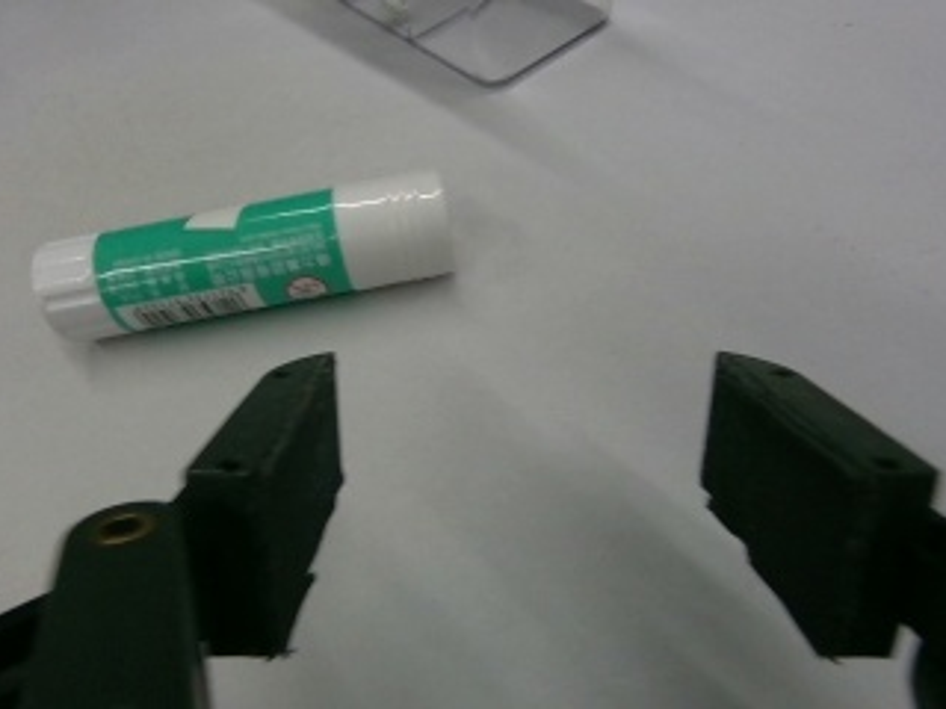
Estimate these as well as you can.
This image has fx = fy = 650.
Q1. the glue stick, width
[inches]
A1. 1

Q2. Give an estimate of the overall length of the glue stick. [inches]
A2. 4

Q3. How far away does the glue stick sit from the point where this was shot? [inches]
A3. 6

